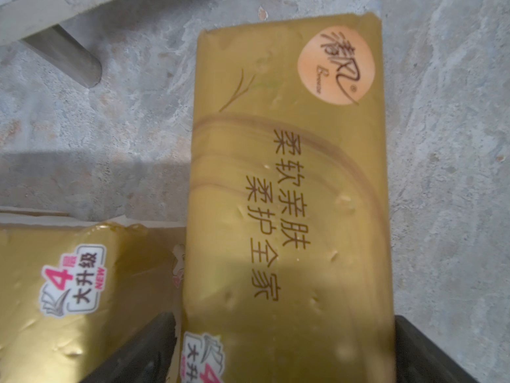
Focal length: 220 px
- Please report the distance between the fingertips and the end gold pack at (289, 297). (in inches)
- Approximately 1.1 inches.
